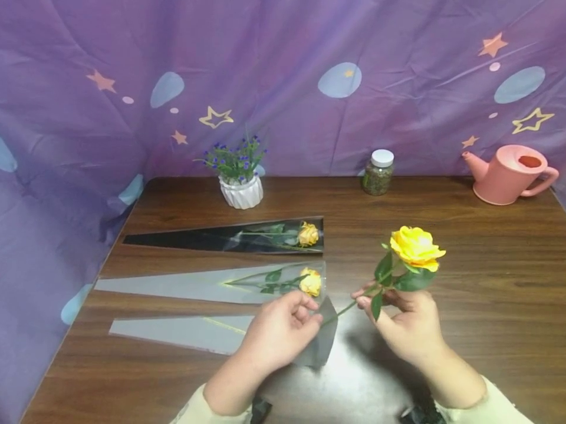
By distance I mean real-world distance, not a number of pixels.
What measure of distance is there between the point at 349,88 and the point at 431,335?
427mm

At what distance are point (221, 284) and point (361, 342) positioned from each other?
0.278m

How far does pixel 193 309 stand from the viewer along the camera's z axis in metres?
0.541

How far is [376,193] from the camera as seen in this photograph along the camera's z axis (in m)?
0.666

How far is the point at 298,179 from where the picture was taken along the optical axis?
0.739 meters

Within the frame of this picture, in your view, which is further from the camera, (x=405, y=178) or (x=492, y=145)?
(x=405, y=178)

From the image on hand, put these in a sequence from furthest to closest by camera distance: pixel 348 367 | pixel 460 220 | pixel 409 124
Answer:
pixel 460 220
pixel 409 124
pixel 348 367

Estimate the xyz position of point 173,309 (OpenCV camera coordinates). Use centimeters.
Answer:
(-19.8, 19.7, 54.7)

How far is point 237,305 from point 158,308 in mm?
144

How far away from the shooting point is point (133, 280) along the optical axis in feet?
1.941

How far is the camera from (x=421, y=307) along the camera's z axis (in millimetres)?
319

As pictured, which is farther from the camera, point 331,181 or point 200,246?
point 331,181

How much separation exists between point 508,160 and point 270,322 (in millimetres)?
578

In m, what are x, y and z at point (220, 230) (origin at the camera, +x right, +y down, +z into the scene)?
(-0.135, 0.045, 0.645)

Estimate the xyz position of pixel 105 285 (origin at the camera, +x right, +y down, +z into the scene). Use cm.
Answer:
(-34.4, 15.8, 59.5)

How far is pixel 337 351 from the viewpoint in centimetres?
47.3

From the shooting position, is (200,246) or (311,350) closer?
(311,350)

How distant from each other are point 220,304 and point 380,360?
0.298m

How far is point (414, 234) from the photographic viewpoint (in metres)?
0.284

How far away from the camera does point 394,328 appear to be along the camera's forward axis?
1.095 feet

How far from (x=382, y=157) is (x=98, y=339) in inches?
25.70

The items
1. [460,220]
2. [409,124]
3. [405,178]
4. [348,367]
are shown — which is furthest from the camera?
[405,178]

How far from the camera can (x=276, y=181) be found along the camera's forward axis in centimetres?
75.0
